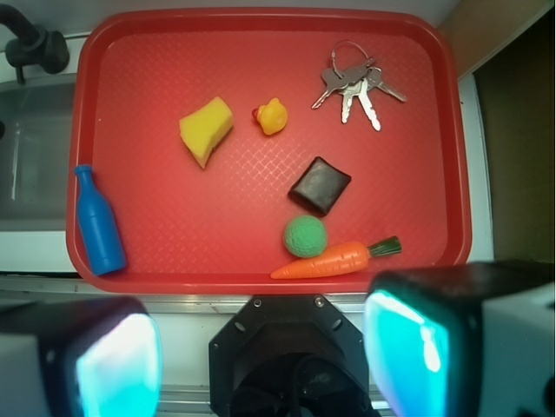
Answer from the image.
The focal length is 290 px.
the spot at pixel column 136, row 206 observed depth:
30 cm
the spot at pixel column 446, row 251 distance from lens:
30 cm
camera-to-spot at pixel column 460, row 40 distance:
29 cm
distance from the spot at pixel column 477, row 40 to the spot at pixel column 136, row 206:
40 cm
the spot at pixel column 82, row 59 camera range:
30 cm
